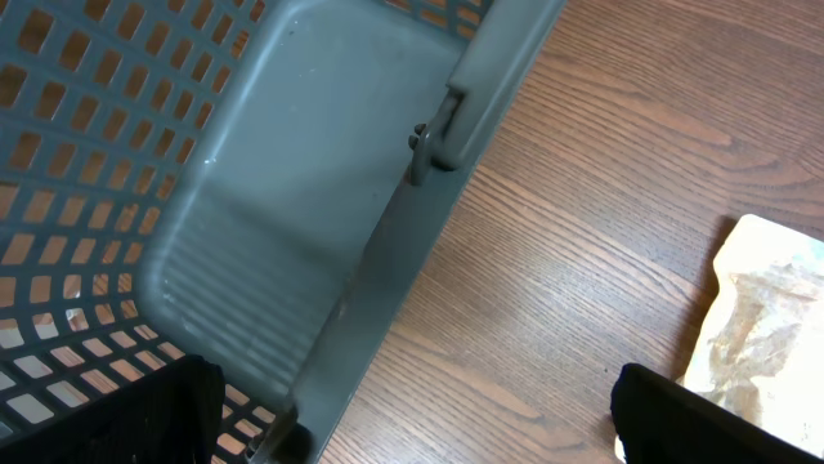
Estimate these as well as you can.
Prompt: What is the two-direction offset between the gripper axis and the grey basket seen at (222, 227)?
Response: left by 0.182 m, down by 0.097 m

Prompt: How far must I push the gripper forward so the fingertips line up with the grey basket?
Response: 0.288 m

